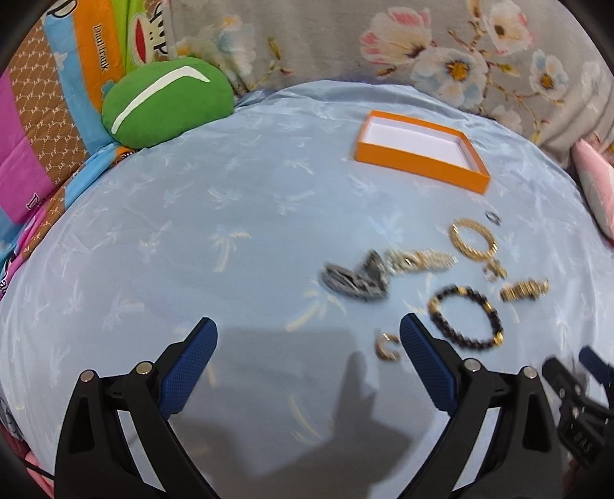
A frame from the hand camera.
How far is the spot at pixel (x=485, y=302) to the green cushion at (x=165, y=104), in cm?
approx. 68.6cm
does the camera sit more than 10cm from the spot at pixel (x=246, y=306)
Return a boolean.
true
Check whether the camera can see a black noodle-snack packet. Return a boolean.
false
